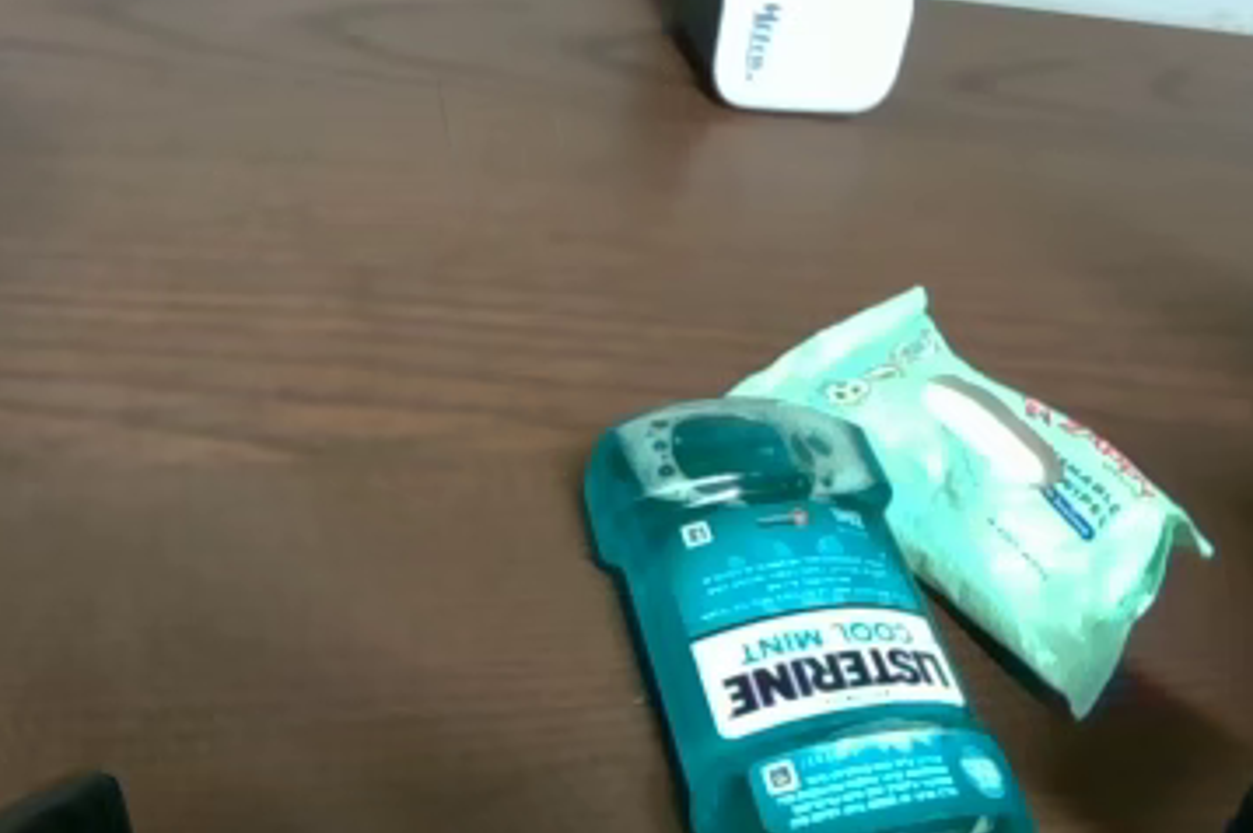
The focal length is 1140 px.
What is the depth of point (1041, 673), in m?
0.279
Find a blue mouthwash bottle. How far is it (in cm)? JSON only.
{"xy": [852, 792], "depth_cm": 21.3}
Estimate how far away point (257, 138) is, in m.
0.397
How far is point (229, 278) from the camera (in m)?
0.340
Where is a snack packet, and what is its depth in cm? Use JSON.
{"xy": [1037, 530], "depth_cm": 28.7}
